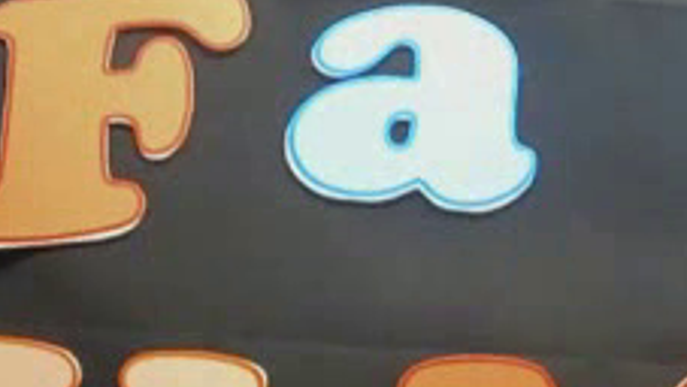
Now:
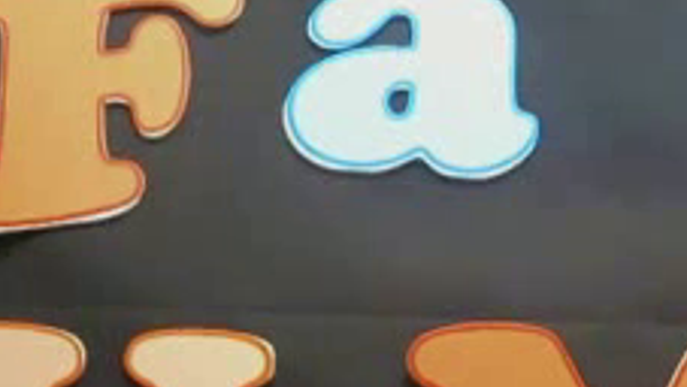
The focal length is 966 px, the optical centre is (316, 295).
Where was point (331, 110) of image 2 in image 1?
[332, 138]
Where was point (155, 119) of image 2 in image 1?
[158, 141]
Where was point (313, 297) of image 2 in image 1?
[307, 324]
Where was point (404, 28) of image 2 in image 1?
[407, 58]
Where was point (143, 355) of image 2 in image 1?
[138, 375]
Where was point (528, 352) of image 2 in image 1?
[516, 385]
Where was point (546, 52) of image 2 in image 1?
[547, 87]
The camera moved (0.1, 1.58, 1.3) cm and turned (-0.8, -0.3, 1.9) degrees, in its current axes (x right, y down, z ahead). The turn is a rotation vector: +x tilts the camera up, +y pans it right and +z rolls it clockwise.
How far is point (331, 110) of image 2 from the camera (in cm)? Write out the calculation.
Same point in image 1: (332, 138)
Lens distortion: too large to triangulate
Depth by eye ≈ 90.6 cm
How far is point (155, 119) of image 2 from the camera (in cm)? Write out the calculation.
Same point in image 1: (158, 141)
Lens distortion: too large to triangulate
Depth by eye ≈ 92.9 cm
